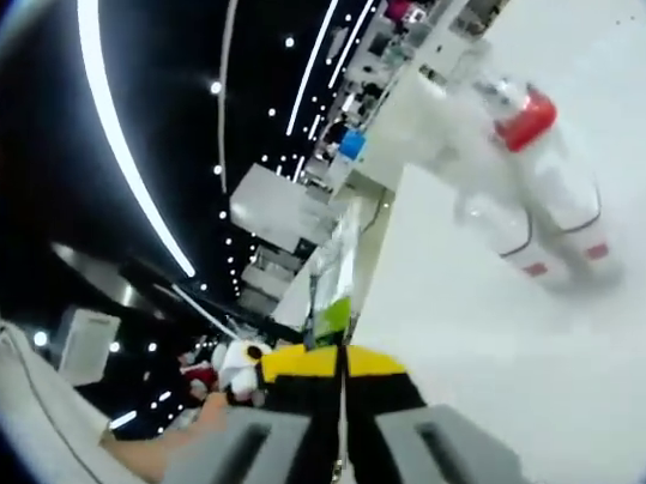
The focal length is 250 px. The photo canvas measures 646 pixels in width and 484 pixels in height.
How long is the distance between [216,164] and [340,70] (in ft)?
12.420

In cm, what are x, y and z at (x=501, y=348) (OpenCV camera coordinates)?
(15.2, 9.4, 16.2)

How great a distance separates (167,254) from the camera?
350.3 cm

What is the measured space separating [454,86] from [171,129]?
3.142 metres

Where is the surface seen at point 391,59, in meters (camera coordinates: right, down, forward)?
(1.397, -3.971, 4.229)

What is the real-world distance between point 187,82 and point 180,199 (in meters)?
1.723

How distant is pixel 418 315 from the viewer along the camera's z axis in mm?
320

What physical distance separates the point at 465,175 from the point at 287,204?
15.332 feet

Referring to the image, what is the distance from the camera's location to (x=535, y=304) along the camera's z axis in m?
0.147

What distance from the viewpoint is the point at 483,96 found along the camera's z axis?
0.281 ft

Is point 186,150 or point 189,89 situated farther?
point 186,150

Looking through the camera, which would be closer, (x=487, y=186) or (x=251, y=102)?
(x=487, y=186)

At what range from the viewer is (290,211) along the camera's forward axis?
4.643 meters

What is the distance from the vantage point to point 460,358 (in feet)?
0.668

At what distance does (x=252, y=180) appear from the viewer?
4.779 meters

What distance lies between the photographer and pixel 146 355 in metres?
3.351

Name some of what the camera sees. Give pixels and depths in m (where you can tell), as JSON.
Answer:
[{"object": "red cap", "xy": [525, 120], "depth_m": 0.077}, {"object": "white table", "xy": [533, 371], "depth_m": 0.117}, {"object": "plush toy", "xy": [239, 367]}, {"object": "thin flat sachet", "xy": [332, 273]}]

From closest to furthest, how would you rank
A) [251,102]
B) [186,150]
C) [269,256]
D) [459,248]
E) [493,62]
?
[493,62]
[459,248]
[186,150]
[251,102]
[269,256]
